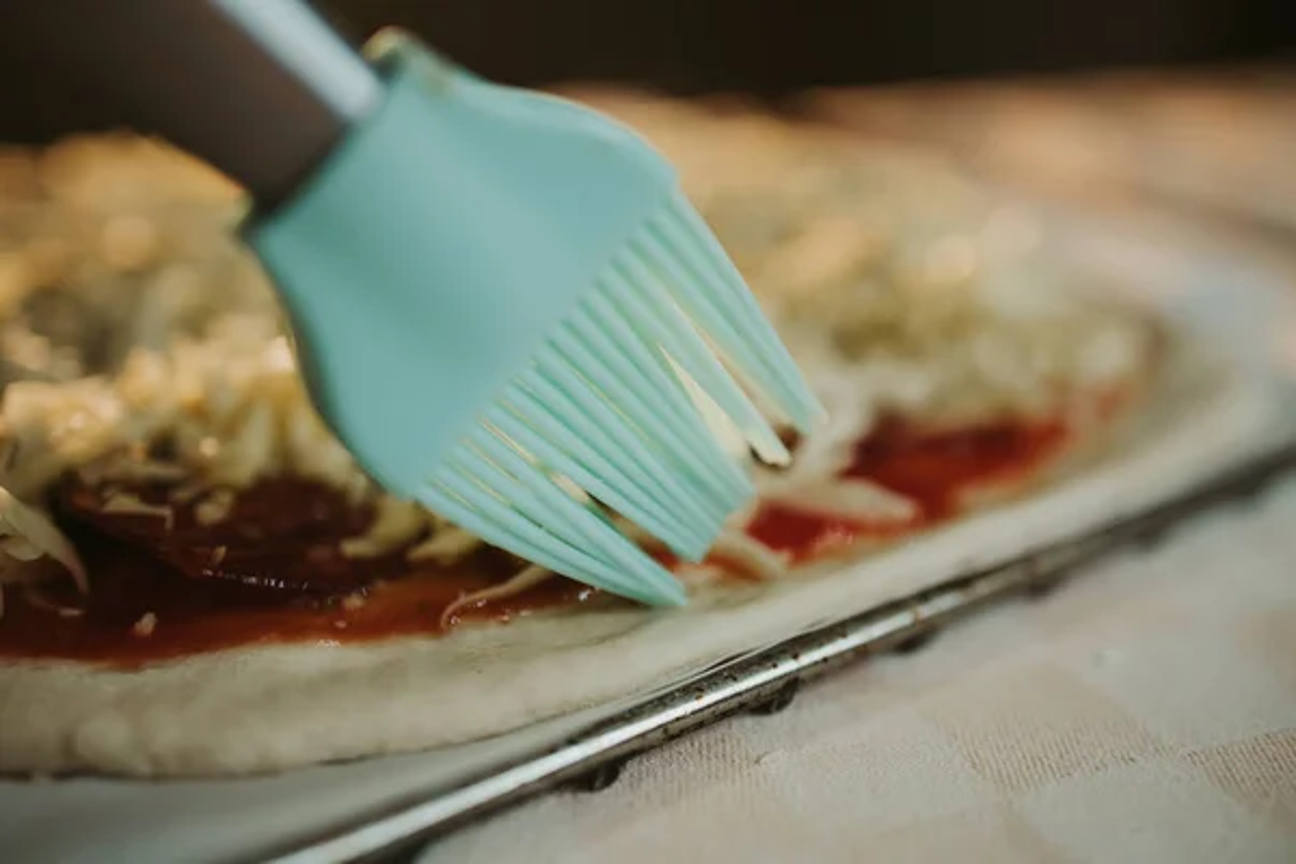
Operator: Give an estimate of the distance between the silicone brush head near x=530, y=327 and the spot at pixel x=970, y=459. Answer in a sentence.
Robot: From the silicone brush head near x=530, y=327 to the spot at pixel x=970, y=459 it is 10.0 centimeters.
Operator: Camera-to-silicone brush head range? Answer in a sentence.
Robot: Seen from the camera, the silicone brush head lies at a depth of 20.8 centimeters.
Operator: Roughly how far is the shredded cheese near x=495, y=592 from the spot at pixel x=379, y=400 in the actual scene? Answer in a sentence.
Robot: The distance separating the shredded cheese near x=495, y=592 and the spot at pixel x=379, y=400 is roughly 4.3 centimeters.
